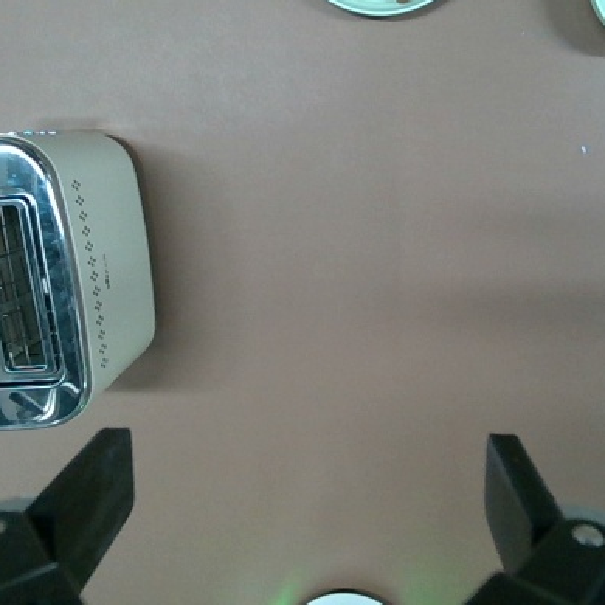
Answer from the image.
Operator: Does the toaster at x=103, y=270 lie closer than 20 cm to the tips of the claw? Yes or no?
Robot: no
